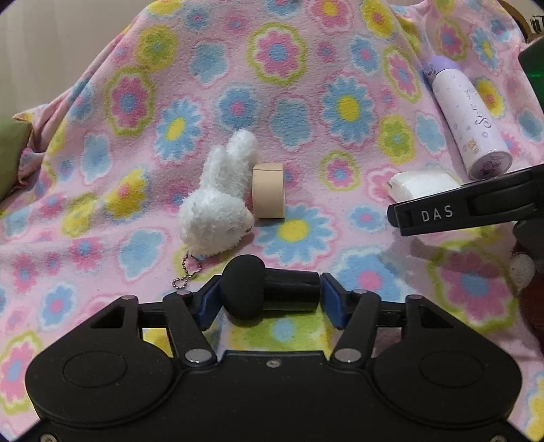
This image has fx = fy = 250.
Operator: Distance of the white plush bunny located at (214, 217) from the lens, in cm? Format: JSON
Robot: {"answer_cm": 16.5}
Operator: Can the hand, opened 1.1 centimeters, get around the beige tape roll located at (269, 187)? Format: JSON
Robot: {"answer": false}
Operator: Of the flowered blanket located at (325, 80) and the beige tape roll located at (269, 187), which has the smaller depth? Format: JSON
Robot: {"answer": "beige tape roll"}
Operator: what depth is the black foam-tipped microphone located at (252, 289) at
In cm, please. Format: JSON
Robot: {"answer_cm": 12.8}
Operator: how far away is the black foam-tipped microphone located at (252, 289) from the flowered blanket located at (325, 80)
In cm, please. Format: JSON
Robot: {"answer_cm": 23.6}
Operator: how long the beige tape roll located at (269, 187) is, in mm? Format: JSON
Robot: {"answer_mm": 46}
